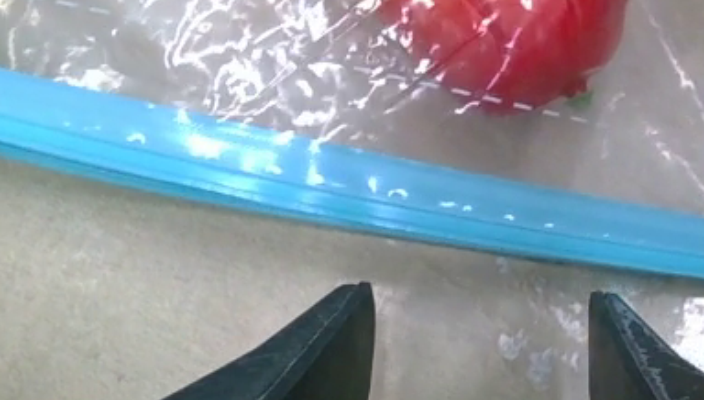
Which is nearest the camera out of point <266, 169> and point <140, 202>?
point <266, 169>

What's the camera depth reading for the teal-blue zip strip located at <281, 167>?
5 inches

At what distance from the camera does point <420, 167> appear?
5 inches

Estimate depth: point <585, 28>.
5 inches

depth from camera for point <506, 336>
7 inches

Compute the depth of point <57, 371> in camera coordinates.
7 inches

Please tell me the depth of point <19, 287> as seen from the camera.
7 inches

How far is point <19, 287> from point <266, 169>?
3 inches

